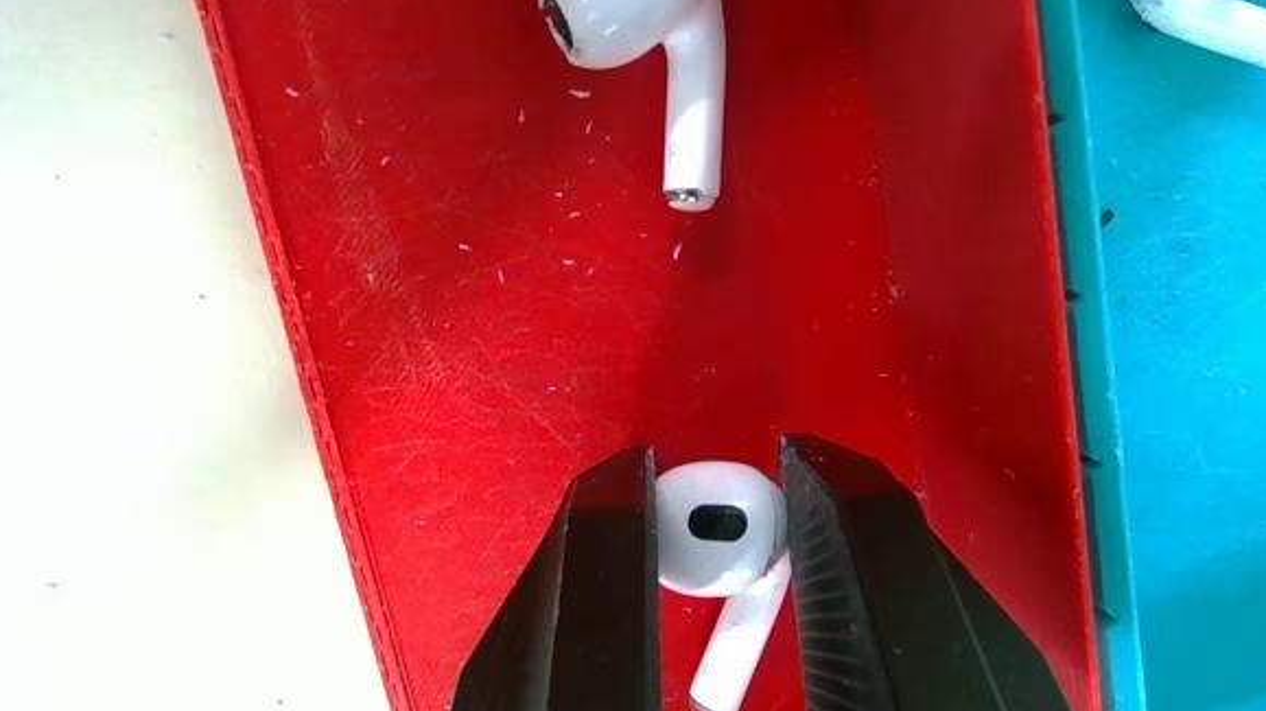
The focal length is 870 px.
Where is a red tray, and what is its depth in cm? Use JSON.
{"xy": [503, 313], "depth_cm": 11.8}
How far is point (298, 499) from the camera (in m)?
0.12
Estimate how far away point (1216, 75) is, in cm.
13.0
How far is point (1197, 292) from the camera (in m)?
0.14
